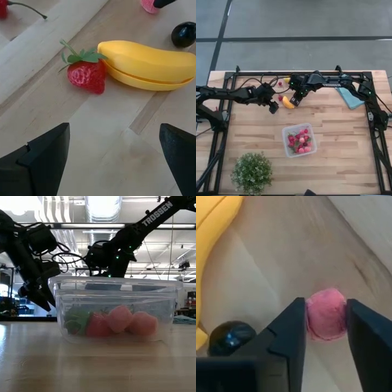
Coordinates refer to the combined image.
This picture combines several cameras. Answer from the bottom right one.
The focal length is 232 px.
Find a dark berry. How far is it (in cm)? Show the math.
Pixel: (229, 338)
Opposite edges: (207, 352), (247, 324)
Size in pixels = √((247 - 207)² + (352 - 324)²) = 49 px
Real size ≈ 2.3 cm
Depth = focal length × real size / size in pixels = 232 × 2.3 / 49 = 10.9 cm
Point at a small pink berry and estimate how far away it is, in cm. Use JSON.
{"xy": [325, 314], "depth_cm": 11.0}
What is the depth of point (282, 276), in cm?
12.6
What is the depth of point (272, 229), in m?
0.126
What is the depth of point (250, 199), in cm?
12.7
